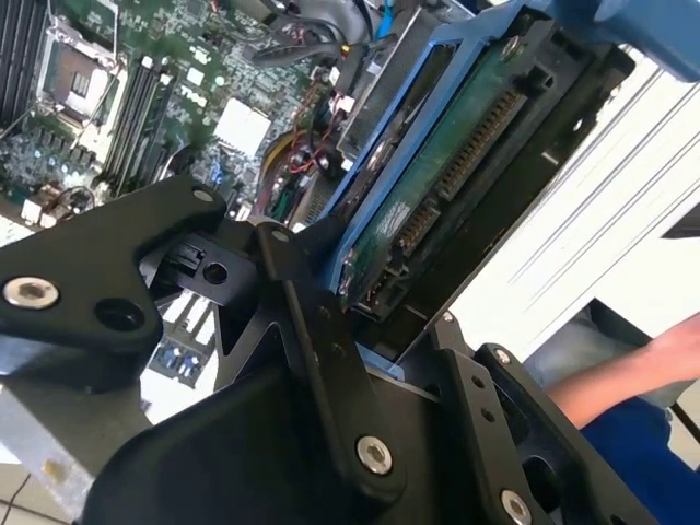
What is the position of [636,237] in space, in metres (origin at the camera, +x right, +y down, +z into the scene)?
(0.344, -0.026, 0.513)

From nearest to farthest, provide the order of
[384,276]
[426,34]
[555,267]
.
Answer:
[384,276], [426,34], [555,267]

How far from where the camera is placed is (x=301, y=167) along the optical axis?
43.4cm

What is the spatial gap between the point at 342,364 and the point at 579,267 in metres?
0.535

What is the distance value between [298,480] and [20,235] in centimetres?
52.2

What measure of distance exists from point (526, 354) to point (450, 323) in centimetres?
53.7

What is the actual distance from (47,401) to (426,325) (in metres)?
0.084

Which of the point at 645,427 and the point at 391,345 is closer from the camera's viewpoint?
the point at 391,345

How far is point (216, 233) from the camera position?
0.350 feet

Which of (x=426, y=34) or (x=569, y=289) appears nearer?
(x=426, y=34)

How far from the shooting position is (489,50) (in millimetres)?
103

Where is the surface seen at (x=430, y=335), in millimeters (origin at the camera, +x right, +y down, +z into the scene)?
(22, 20, 118)

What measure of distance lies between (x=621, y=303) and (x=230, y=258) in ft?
2.292

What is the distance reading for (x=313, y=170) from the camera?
448 mm

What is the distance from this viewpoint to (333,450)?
2.48 inches

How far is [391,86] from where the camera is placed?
310mm

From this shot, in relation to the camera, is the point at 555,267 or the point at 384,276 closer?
the point at 384,276

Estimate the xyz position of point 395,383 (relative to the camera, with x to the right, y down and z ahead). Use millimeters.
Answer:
(10, 27, 95)

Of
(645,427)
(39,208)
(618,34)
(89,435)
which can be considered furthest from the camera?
(645,427)

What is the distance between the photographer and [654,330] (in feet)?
2.175

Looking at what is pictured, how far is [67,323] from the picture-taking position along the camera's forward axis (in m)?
0.063

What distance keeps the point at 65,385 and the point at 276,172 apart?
33.8cm

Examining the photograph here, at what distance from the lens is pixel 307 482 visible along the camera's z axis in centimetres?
6.6
